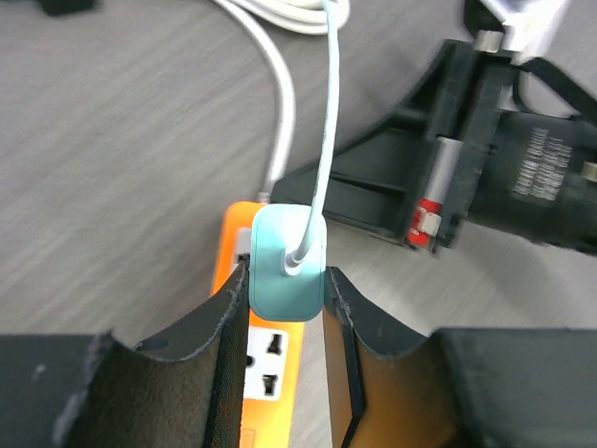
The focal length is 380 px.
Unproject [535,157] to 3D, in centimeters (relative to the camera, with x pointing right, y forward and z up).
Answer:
(10.0, 15.8, 2.8)

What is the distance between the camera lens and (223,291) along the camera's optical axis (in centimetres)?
11.4

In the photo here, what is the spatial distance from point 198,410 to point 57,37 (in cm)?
25.7

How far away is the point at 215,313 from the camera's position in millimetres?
95

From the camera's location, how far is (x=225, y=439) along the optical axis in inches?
3.43

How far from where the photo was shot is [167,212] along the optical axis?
0.22m

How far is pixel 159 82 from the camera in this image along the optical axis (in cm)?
23.6

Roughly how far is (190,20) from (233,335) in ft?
0.76

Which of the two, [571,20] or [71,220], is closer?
[71,220]

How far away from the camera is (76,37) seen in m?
0.23

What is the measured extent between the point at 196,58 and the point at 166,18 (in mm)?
34

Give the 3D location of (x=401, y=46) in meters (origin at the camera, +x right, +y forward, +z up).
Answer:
(0.077, 0.280, 0.133)

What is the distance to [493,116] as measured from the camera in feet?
0.52

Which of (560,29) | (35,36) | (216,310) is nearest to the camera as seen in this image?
(216,310)

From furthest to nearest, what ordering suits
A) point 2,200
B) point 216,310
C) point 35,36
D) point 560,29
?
1. point 560,29
2. point 35,36
3. point 2,200
4. point 216,310

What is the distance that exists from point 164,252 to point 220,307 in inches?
5.09

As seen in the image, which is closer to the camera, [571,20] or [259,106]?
[259,106]

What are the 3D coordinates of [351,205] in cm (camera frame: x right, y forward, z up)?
(2.7, 19.4, 0.9)

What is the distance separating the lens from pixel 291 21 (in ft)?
0.81

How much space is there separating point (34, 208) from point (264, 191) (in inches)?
5.07

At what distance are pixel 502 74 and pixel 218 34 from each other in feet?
0.59

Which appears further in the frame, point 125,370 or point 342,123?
point 342,123

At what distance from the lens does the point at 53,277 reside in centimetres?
20.1
